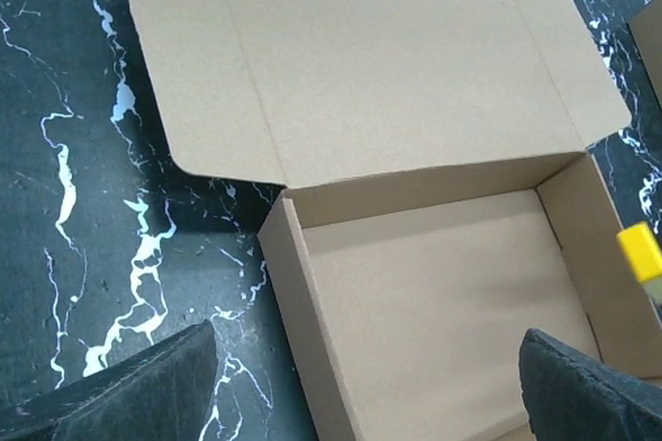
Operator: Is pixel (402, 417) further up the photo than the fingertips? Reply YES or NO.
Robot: NO
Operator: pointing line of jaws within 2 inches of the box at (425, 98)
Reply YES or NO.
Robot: NO
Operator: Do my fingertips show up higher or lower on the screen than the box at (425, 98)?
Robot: lower
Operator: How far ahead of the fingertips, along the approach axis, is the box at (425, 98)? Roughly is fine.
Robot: 9 inches
